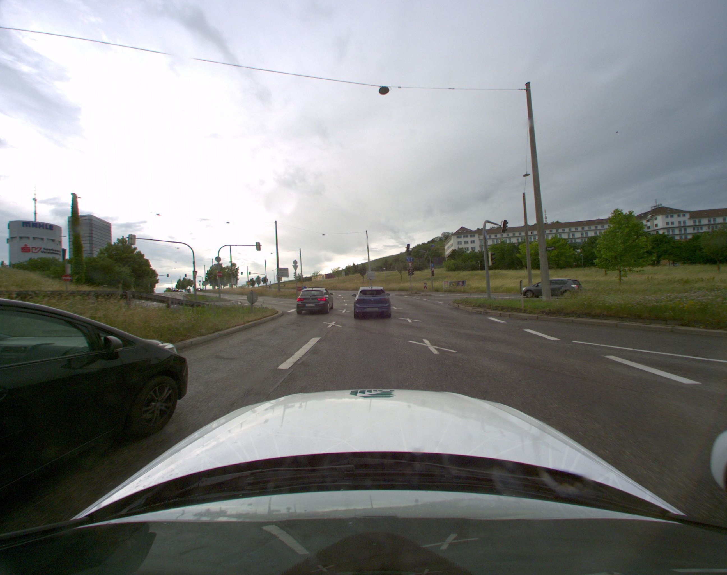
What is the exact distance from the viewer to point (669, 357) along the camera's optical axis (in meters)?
5.45

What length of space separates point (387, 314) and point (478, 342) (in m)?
5.33

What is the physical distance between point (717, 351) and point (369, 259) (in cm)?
4962

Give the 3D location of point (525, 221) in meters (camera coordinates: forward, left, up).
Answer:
(29.62, -17.12, 6.91)

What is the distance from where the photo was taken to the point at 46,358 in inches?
81.7

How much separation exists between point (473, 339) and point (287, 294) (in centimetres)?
3353

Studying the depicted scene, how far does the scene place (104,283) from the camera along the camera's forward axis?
34546mm

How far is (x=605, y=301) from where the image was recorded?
391 inches

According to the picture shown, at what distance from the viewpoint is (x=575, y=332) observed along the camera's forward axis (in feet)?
26.6

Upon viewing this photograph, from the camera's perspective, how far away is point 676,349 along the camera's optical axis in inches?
236

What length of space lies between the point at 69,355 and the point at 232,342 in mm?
5867

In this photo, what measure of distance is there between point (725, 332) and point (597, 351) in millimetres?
4453

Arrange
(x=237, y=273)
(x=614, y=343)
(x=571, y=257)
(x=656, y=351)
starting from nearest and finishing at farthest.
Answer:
(x=656, y=351), (x=614, y=343), (x=571, y=257), (x=237, y=273)

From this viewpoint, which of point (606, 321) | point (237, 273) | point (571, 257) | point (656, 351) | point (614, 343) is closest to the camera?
point (656, 351)

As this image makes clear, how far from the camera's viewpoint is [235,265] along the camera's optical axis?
252 ft

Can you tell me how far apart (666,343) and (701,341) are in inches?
41.2

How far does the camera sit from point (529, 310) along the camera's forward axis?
11545 mm

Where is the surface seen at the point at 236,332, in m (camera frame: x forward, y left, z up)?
(9.55, 4.64, -1.60)

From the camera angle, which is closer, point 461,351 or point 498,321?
point 461,351

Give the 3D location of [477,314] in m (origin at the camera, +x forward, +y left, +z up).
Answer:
(12.83, -5.14, -1.33)

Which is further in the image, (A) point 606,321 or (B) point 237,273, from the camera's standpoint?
(B) point 237,273

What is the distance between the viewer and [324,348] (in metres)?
7.04
